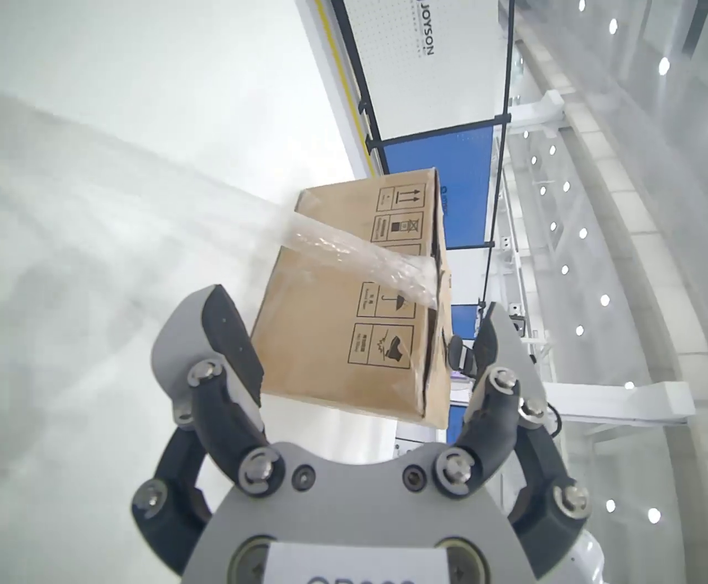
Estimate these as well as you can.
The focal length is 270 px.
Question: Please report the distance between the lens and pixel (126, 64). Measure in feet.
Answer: The range from the camera to pixel (126, 64) is 0.5 feet.

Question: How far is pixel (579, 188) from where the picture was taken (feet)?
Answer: By my estimate, pixel (579, 188) is 17.4 feet from the camera.

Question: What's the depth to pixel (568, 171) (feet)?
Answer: In this image, the depth of pixel (568, 171) is roughly 18.2 feet.

